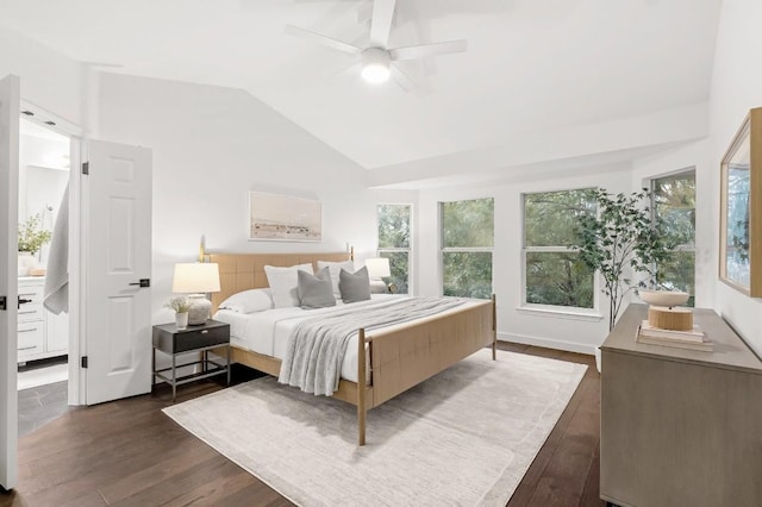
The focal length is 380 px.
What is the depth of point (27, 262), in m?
4.31
